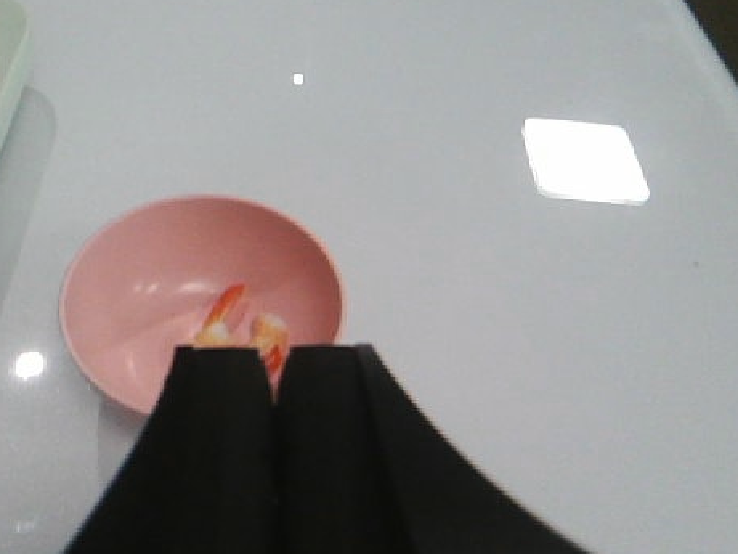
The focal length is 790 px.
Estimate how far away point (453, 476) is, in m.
0.083
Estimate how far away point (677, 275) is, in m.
0.478
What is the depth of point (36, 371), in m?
0.405
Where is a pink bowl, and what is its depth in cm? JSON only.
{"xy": [145, 281], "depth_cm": 41.7}
